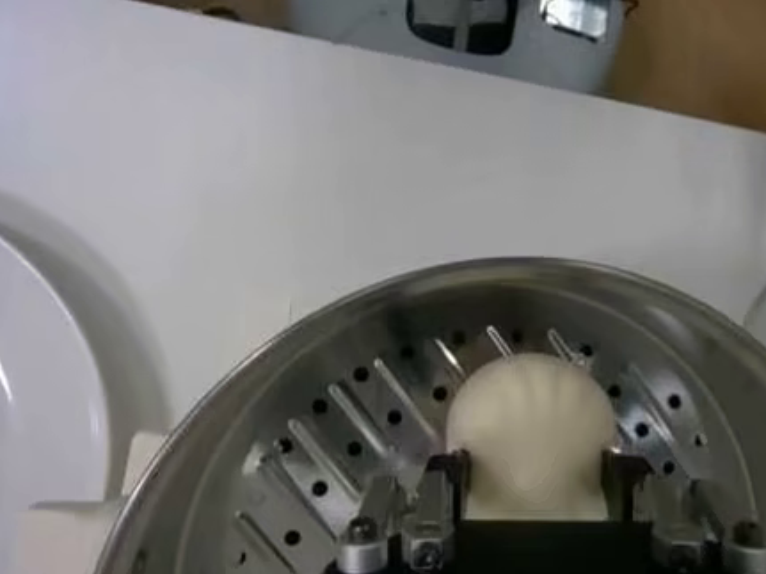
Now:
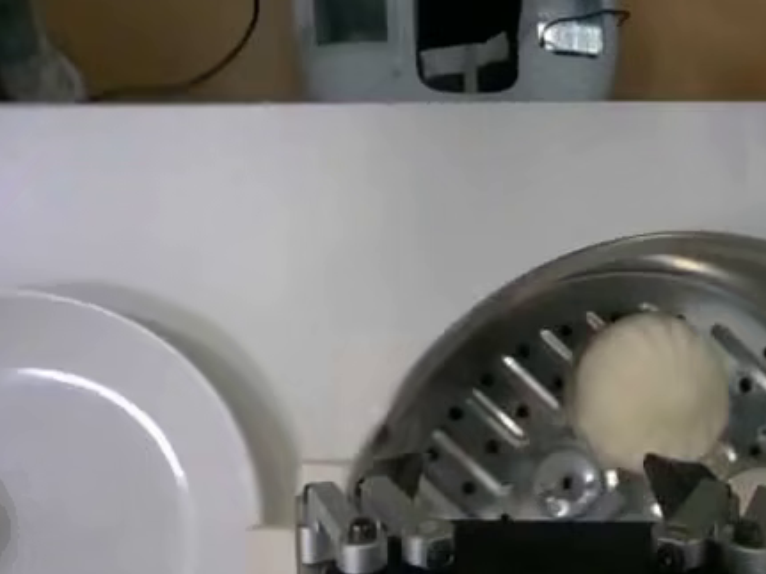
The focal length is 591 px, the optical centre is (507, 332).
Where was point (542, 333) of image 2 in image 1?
[435, 338]
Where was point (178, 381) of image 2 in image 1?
[37, 305]
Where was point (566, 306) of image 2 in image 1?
[468, 309]
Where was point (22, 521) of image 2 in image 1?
out of view
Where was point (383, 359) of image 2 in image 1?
[281, 322]
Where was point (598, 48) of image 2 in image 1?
[600, 33]
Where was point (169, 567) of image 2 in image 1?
out of view
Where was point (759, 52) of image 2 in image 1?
[762, 73]
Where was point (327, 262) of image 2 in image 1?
[238, 204]
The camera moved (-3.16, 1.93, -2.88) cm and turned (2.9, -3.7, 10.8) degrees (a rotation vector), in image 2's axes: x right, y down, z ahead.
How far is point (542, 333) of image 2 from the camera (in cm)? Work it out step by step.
In image 1: (435, 338)
Lens distortion: small
Corrected for the turn = (435, 338) rotated by (-2.9, 3.7, -10.8) degrees = (478, 377)
Parallax in x = 478 - 542 = -64 px
Pixels from centre = 478 - 507 = -29 px
Depth = (focal length × move right - pixels from centre × move ahead) / parallax = (591 × (-3.16) - (-29) × (-2.88)) / (-64) = (-1867.56 - 83.52) / (-64) = -1951.08 / (-64) = 30.5 cm
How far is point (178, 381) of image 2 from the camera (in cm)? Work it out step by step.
In image 1: (37, 305)
Lens distortion: small
Corrected for the turn = (37, 305) rotated by (-2.9, 3.7, -10.8) degrees = (101, 416)
Parallax in x = 101 - 178 = -77 px
Pixels from centre = 101 - 507 = -406 px
Depth = (focal length × move right - pixels from centre × move ahead) / parallax = (591 × (-3.16) - (-406) × (-2.88)) / (-77) = (-1867.56 - 1169.28) / (-77) = -3036.84 / (-77) = 39.4 cm
